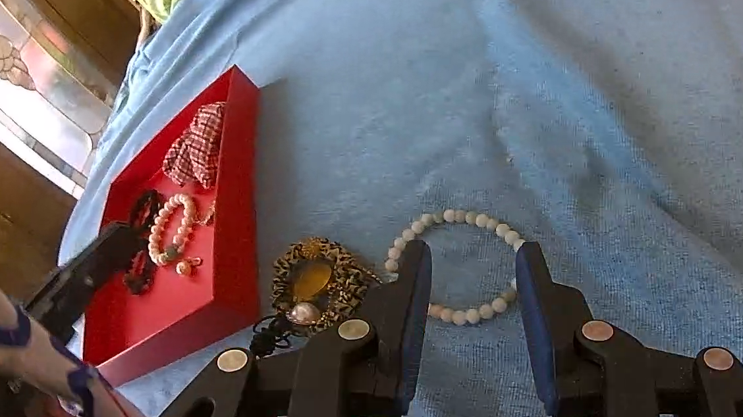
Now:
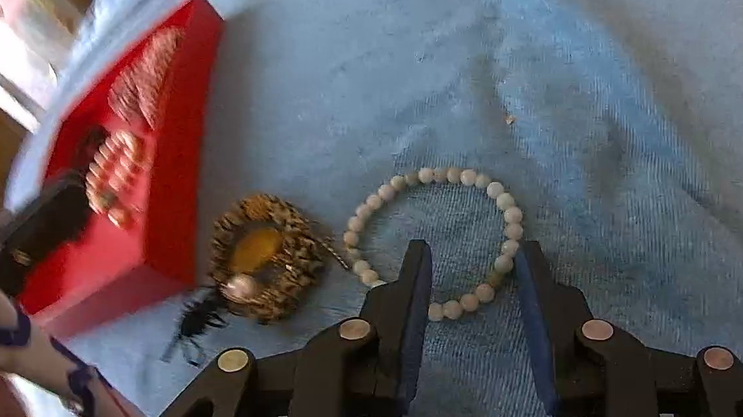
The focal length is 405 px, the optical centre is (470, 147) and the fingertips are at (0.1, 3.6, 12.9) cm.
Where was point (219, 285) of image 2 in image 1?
[283, 312]
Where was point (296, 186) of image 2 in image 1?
[340, 229]
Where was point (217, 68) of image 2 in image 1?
[259, 133]
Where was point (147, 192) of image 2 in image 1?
[209, 242]
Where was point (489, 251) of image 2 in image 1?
[499, 265]
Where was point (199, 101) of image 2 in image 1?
[248, 163]
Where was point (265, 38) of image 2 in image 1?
[298, 104]
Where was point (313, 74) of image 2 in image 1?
[342, 135]
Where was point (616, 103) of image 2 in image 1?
[594, 135]
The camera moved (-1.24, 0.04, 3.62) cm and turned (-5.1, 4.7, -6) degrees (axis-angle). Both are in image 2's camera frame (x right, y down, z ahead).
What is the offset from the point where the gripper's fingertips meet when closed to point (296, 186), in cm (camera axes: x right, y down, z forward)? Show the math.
Match in image 1: (340, 229)
Lens distortion: small
With the camera's turn undone = (340, 229) rotated by (5.1, -4.7, 6) degrees = (298, 178)
Shift in y = 178 - 186 = -8 px, too small to triangulate
Depth ~ 17.0 cm
Right of the camera ~ -7.9 cm
Down from the camera ~ 1.7 cm
Offset = (right, down, depth) - fingertips = (-7.9, 1.7, 17.0) - (0.1, 3.6, 12.9) = (-8.0, -1.9, 4.1) cm
Between the fingers? no
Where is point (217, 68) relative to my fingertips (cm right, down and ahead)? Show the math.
Match in image 1: (259, 133)
Lens distortion: too large to triangulate
Depth ~ 24.9 cm
Right of the camera ~ -18.4 cm
Down from the camera ~ -5.8 cm
Offset = (right, down, depth) - fingertips = (-18.4, -5.8, 24.9) - (0.1, 3.6, 12.9) = (-18.5, -9.4, 12.0) cm
Between the fingers? no
